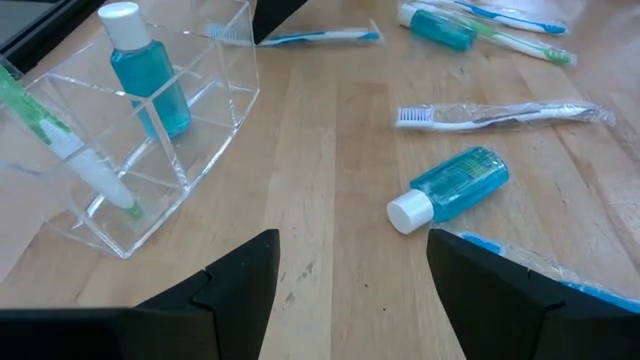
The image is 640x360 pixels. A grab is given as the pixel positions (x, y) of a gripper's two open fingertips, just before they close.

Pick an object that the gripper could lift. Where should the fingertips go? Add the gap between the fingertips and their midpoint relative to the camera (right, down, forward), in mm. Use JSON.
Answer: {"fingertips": [[416, 167], [476, 225]], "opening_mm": 57, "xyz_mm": [84, 8, 222]}

